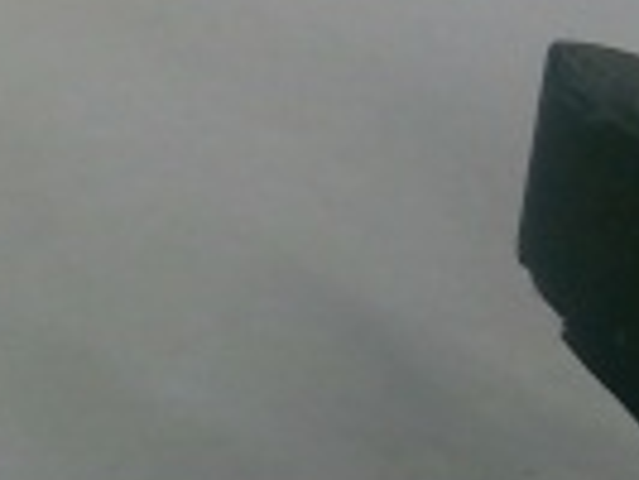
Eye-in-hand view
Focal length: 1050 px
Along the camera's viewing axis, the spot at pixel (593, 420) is 12.9 cm out.
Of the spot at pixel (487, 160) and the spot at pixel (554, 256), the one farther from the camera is the spot at pixel (487, 160).
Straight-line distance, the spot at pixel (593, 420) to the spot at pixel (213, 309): 4.4 cm.
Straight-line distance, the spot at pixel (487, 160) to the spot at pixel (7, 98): 6.5 cm.
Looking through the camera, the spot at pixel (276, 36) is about 15.1 cm away.
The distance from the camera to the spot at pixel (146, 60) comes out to 14.5 cm.
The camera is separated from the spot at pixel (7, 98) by 13.8 cm.
